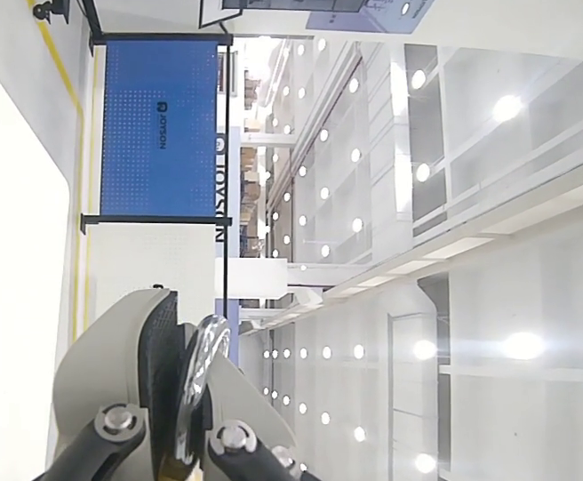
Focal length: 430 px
> What's the spatial distance between the silver shackle at (x=198, y=372) and the point at (x=368, y=429) (meters)? Reply in plain English.
Roughly 7.03 m in a straight line.
> Compared with the silver shackle at (x=198, y=372), is the point at (x=536, y=161) farther from the camera? (yes/no)
Yes
> Quick one: depth of the point at (x=368, y=429) (meters)? Reply in plain English.
Estimated at 6.44 m.
